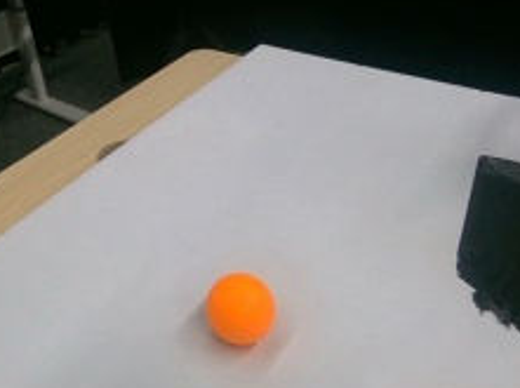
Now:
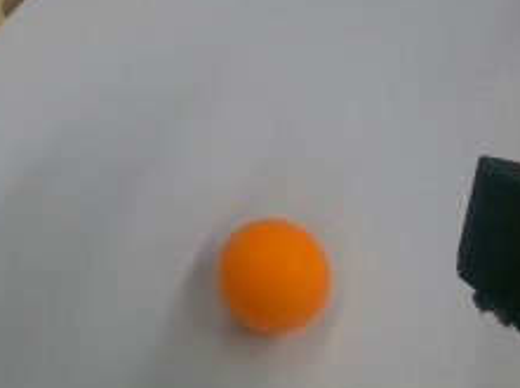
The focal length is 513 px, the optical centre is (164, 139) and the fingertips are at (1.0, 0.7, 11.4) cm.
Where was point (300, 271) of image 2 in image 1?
[253, 301]
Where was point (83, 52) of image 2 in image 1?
[145, 185]
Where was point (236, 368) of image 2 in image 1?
[208, 371]
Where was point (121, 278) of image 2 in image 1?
[142, 314]
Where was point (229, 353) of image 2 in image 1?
[205, 361]
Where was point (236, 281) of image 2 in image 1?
[213, 304]
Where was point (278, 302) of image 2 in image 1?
[238, 317]
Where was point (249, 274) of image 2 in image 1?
[222, 300]
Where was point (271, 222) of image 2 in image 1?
[241, 275]
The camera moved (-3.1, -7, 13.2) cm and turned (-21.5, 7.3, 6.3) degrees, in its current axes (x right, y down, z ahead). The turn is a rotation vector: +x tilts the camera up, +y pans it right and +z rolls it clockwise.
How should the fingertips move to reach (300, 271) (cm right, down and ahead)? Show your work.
Same point in image 1: (253, 301)
Lens distortion: small
Corrected for the turn = (253, 301) rotated by (21.5, -7.3, -6.3) degrees = (190, 96)
Disparity in y = 96 - 271 = -175 px
Pixels from centre = 96 - 139 = -43 px
Depth = (focal length * move down - pixels from centre * move ahead) / disparity = (513 * (-7) - (-43) * 13.2) / (-175) = (-3591 - (-567.6)) / (-175) = -3023.4 / (-175) = 17.3 cm
Right of the camera = (x - centre x) * depth / focal length = (300 - 164) * 17.3 / 513 = 4.6 cm
Down from the camera = (y - centre y) * depth / focal length = (271 - 139) * 17.3 / 513 = 4.5 cm
Offset = (right, down, depth) - fingertips = (4.6, 4.5, 17.3) - (1.0, 0.7, 11.4) = (3.6, 3.8, 5.9) cm
If I closed now, would that point be between the fingertips? no
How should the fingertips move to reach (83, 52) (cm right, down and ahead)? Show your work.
Same point in image 1: (145, 185)
Lens distortion: small
Corrected for the turn = (145, 185) rotated by (21.5, -7.3, -6.3) degrees = (71, -7)
Disparity in y = -7 - 52 = -59 px
Pixels from centre = -7 - 139 = -146 px
Depth = (focal length * move down - pixels from centre * move ahead) / disparity = (513 * (-7) - (-146) * 13.2) / (-59) = (-3591 - (-1927.2)) / (-59) = -1663.8 / (-59) = 28.2 cm
Right of the camera = (x - centre x) * depth / focal length = (83 - 164) * 28.2 / 513 = -4.5 cm
Down from the camera = (y - centre y) * depth / focal length = (52 - 139) * 28.2 / 513 = -4.8 cm
Offset = (right, down, depth) - fingertips = (-4.5, -4.8, 28.2) - (1.0, 0.7, 11.4) = (-5.5, -5.5, 16.8) cm
If I closed now, would that point be between the fingertips? no
